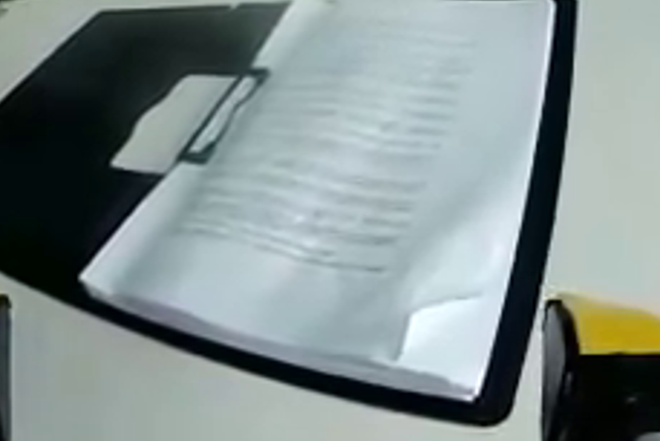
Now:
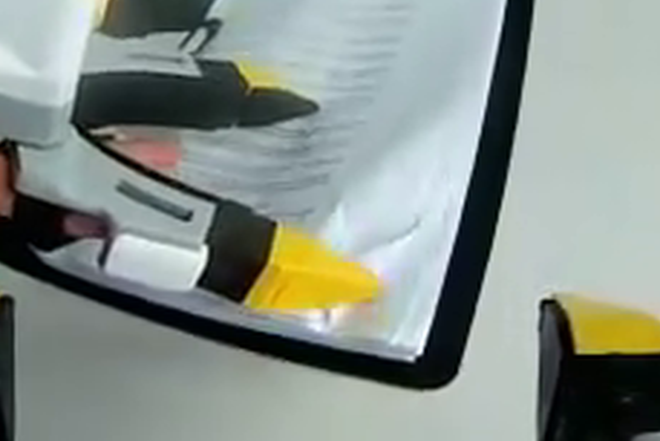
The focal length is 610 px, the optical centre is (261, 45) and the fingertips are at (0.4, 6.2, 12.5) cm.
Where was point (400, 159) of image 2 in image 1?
[467, 225]
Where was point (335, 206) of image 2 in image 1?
[405, 266]
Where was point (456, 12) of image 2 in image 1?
[506, 84]
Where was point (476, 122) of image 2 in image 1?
[523, 185]
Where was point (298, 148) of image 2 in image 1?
[357, 201]
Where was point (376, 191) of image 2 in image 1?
[444, 253]
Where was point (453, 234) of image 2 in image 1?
[505, 287]
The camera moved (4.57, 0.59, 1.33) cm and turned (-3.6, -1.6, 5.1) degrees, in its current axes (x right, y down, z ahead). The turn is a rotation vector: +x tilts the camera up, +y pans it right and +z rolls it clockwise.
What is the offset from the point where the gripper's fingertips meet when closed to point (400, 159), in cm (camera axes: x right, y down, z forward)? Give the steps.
Match in image 1: (467, 225)
Lens distortion: too large to triangulate
Depth by eye: about 25.5 cm
Right of the camera: about 6.0 cm
Down from the camera: about 4.9 cm
Offset = (right, down, depth) - fingertips = (6.0, 4.9, 25.5) - (0.4, 6.2, 12.5) = (5.6, -1.3, 13.0) cm
Is that point where the fingertips would close? no
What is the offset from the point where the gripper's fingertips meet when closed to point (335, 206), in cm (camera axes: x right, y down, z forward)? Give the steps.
Match in image 1: (405, 266)
Lens distortion: too large to triangulate
Depth by eye: about 24.8 cm
Right of the camera: about 3.1 cm
Down from the camera: about 6.7 cm
Offset = (right, down, depth) - fingertips = (3.1, 6.7, 24.8) - (0.4, 6.2, 12.5) = (2.7, 0.5, 12.3) cm
Is that point where the fingertips would close? no
